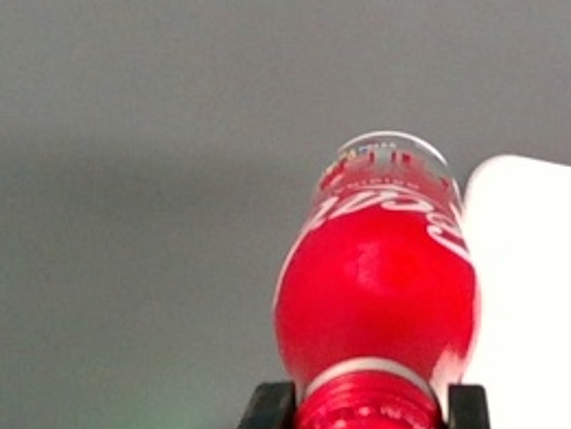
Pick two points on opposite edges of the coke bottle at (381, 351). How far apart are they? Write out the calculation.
True size ~ 4.0 cm
Edge pixels: (281, 351), (469, 351)
Apparent size = 469 - 281 = 188 px
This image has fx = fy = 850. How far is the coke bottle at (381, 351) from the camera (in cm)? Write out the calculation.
Depth = focal length * true size / apparent size = 850 * 4.0 / 188 = 18.1 cm
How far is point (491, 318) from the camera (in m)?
0.736
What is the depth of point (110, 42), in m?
0.656
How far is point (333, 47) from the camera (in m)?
0.667
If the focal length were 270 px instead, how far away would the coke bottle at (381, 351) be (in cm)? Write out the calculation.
Depth = focal length * true size / apparent size = 270 * 4.0 / 188 = 5.7 cm
